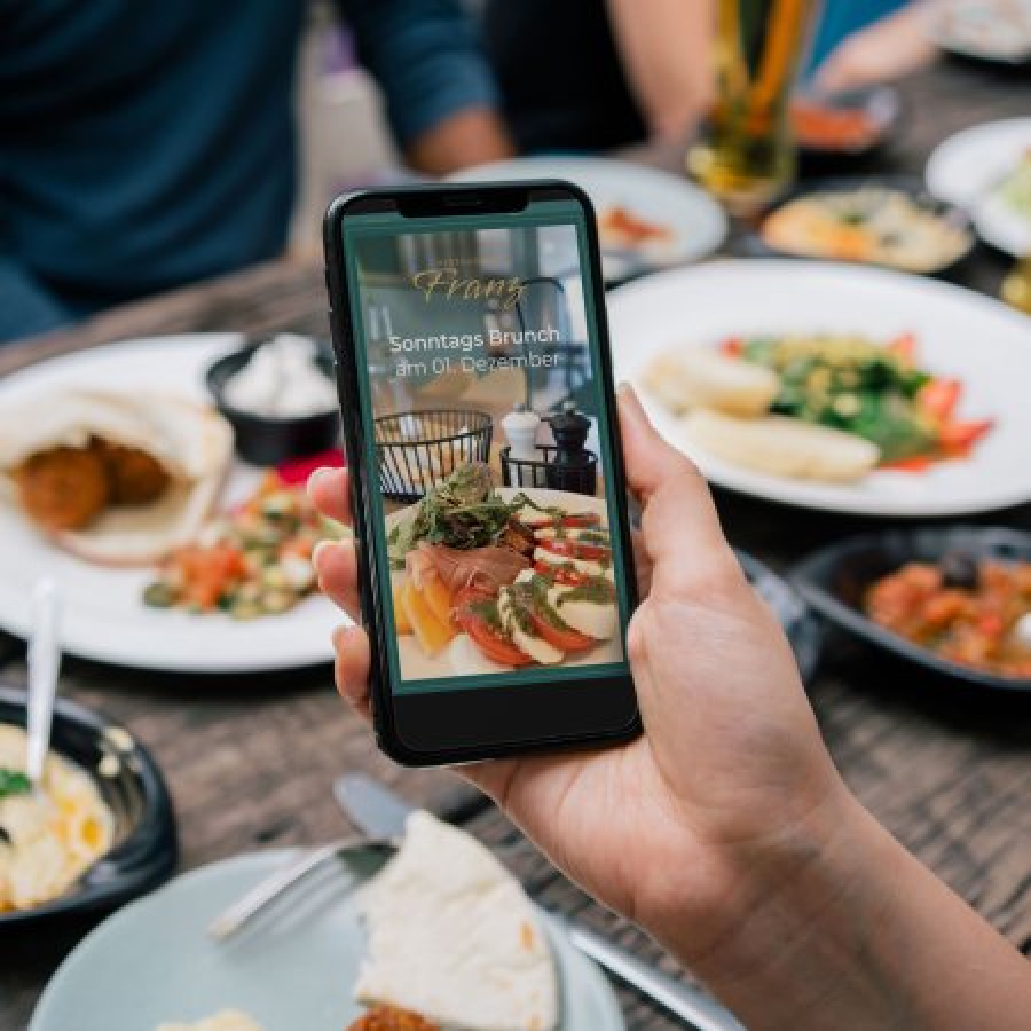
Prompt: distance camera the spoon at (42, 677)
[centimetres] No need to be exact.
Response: around 75 centimetres

